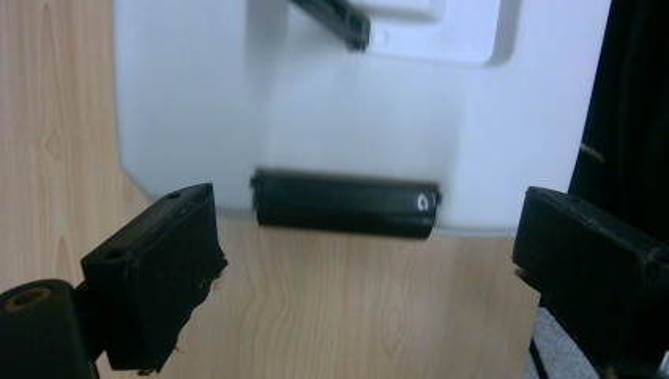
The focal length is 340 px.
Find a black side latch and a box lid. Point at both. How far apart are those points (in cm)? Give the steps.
Black side latch: pixel (343, 204), depth ≈ 12.7 cm
Box lid: pixel (239, 95), depth ≈ 12.3 cm
Difference across the image ≈ 5.4 cm
Depth difference = 12.7 − 12.3 = 0.4 cm
Total distance = √(difference across the image² + depth difference²) = √(5.4² + 0.4²) = 5.4 cm
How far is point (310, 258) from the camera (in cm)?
28.7
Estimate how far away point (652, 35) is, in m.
0.25
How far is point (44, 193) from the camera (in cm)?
27.7
